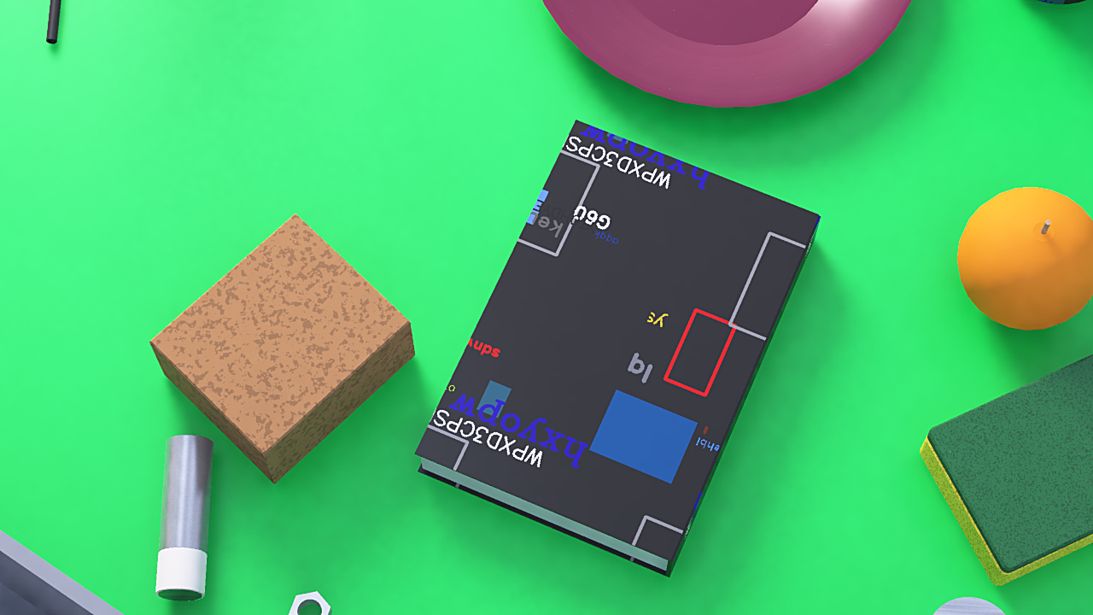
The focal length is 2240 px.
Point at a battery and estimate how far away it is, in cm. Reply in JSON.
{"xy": [184, 518], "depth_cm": 97.3}
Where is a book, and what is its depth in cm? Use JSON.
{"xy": [619, 347], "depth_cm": 99.8}
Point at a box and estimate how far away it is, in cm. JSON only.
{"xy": [284, 348], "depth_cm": 98.0}
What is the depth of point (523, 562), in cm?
98.7
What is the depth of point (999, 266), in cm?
98.5
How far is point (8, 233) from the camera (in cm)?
104.7
